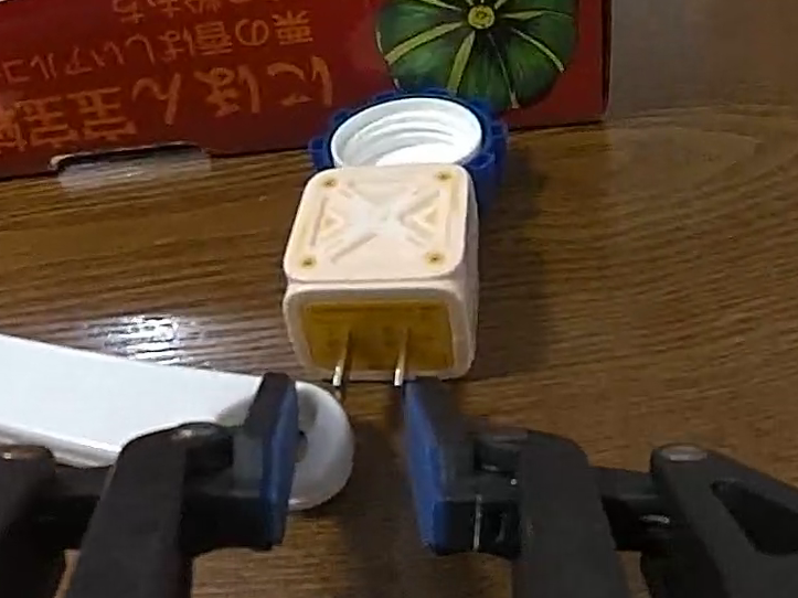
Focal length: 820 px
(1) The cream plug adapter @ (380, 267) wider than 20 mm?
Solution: yes
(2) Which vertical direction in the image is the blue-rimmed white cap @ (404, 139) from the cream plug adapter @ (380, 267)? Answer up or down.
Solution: up
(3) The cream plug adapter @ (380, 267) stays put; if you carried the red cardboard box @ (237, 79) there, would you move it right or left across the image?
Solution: right
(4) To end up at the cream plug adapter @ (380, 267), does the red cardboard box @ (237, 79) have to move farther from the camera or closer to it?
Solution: closer
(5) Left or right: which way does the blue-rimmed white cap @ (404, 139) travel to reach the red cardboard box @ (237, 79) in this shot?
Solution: left
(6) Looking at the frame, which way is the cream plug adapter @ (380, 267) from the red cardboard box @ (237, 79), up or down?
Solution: down
